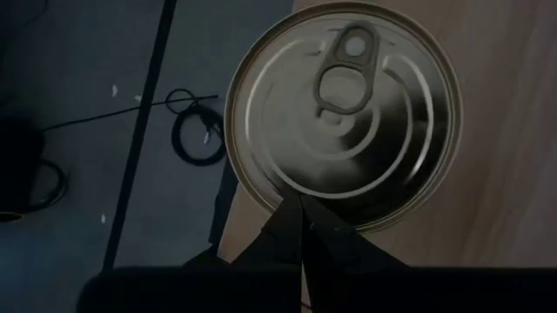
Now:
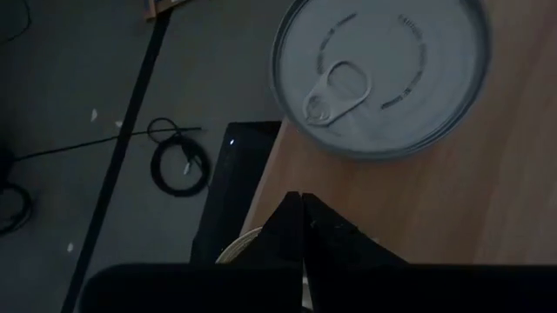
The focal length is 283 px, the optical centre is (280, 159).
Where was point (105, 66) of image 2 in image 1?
[121, 40]
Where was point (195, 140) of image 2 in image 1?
[212, 108]
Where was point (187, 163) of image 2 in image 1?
[206, 133]
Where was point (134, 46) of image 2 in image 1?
[147, 18]
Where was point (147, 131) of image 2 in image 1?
[166, 102]
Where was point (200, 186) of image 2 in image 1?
[220, 154]
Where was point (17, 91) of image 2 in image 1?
[42, 72]
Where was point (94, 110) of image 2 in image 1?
[114, 86]
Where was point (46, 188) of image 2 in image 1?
[76, 164]
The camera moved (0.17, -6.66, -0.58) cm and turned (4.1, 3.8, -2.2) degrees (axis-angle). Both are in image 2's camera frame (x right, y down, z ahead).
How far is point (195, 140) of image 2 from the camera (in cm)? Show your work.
Same point in image 1: (212, 108)
Lens distortion: small
Without the rotation = (212, 108) rotated by (-4.1, -3.8, 2.2) degrees = (194, 125)
Shift in y = 125 - 140 = -15 px
Pixels from centre = 125 - 159 = -34 px
Depth = (focal length × move down - pixels from centre × move ahead) / shift = (283 × (-6.66) - (-34) × (-0.58)) / (-15) = (-1884.78 - 19.72) / (-15) = -1904.5 / (-15) = 127.0 cm
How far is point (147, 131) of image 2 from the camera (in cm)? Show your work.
Same point in image 1: (166, 102)
Lens distortion: small
Without the rotation = (166, 102) rotated by (-4.1, -3.8, 2.2) degrees = (147, 117)
Shift in y = 117 - 131 = -14 px
Pixels from centre = 117 - 159 = -42 px
Depth = (focal length × move down - pixels from centre × move ahead) / shift = (283 × (-6.66) - (-42) × (-0.58)) / (-14) = (-1884.78 - 24.36) / (-14) = -1909.14 / (-14) = 136.4 cm
